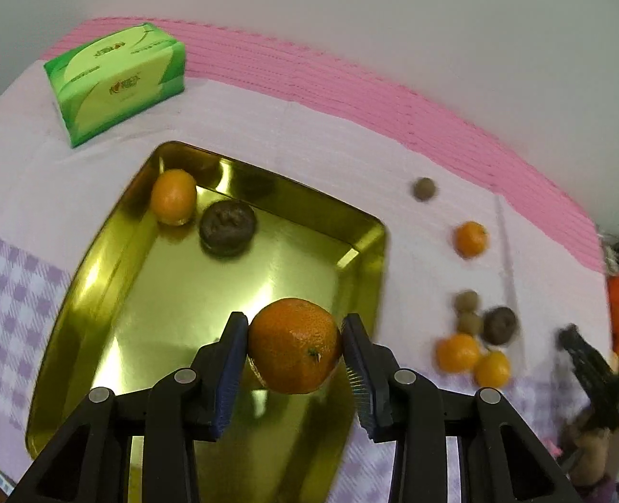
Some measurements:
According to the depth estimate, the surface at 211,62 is 29.2 centimetres from the camera.
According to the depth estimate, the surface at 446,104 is 40.4 centimetres from the camera.
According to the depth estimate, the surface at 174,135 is 23.8 centimetres from the camera.
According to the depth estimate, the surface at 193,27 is 31.7 centimetres from the camera.
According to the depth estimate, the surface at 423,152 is 33.5 centimetres from the camera.
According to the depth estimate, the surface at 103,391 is 5.9 centimetres from the camera.
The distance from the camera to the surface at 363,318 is 19.3 centimetres.
